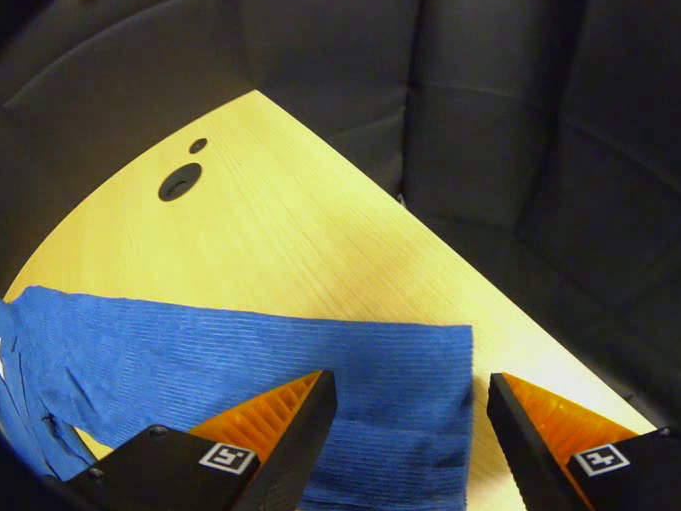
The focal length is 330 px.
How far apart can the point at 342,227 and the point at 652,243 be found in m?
0.493

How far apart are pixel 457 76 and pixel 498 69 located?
7.3 cm

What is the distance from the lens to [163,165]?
1.070 feet

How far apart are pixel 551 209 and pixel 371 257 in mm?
458

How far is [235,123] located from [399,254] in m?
0.282

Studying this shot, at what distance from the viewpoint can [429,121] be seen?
53.0 cm

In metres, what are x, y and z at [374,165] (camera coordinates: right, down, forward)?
(0.070, -0.226, 0.679)

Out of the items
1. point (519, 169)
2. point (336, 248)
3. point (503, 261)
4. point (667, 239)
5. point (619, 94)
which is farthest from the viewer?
point (503, 261)

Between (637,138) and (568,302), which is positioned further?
(568,302)

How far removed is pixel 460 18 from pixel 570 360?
512 millimetres

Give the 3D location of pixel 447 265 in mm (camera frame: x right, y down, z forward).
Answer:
(63, 7, 180)

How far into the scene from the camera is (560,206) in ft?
1.476

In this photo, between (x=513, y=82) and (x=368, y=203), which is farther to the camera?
(x=513, y=82)

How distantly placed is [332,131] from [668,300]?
716 mm

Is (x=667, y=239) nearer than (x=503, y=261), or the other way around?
(x=667, y=239)

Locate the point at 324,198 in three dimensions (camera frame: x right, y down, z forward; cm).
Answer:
(-1.3, -4.7, 23.2)

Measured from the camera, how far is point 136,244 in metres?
0.257

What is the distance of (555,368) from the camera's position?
13.2 cm

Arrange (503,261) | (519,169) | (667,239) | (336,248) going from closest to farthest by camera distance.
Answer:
1. (336,248)
2. (667,239)
3. (519,169)
4. (503,261)

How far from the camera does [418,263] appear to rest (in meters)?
0.185

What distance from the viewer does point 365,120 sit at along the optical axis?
1.847 feet

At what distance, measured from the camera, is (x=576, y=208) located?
421mm

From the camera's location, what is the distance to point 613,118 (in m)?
0.278
